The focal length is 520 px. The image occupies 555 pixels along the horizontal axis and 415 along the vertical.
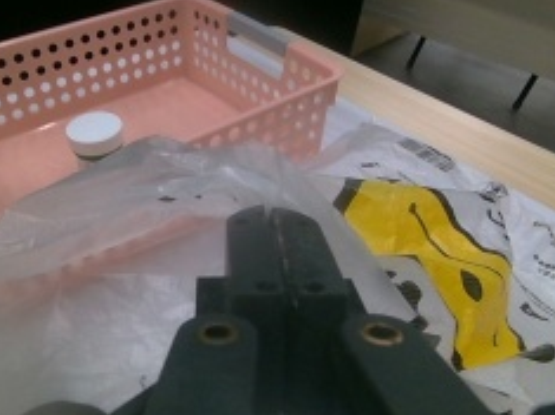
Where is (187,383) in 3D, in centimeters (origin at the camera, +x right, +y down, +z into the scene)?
(-1.1, 2.1, 6.0)

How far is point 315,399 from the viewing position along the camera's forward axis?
3.10 inches

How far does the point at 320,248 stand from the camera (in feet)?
0.309

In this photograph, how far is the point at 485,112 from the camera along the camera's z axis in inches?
72.80

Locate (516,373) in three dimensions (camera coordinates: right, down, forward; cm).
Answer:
(12.3, 8.7, 27.9)

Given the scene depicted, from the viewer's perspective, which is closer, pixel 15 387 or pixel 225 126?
pixel 15 387

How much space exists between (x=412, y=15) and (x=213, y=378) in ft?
5.714

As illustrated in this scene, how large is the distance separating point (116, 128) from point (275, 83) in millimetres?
143

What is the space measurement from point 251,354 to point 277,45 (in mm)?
376

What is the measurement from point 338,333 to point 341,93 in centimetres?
49.9

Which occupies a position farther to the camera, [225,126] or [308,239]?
[225,126]

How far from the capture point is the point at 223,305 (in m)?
0.086

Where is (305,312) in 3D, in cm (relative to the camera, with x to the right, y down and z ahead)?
(0.4, 1.6, 7.8)

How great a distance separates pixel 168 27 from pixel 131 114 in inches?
3.69

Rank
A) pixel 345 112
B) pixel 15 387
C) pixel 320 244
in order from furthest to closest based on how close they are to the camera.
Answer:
pixel 345 112
pixel 15 387
pixel 320 244

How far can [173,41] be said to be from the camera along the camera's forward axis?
50.1 centimetres

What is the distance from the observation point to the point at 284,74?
16.46 inches

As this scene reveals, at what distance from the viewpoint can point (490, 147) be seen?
48.5cm

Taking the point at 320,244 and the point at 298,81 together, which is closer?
the point at 320,244

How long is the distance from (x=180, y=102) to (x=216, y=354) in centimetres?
44.8

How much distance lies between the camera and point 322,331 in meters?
0.078

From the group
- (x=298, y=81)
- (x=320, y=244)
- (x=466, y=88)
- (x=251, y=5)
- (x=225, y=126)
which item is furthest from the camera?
(x=466, y=88)

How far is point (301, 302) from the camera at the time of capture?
0.254ft
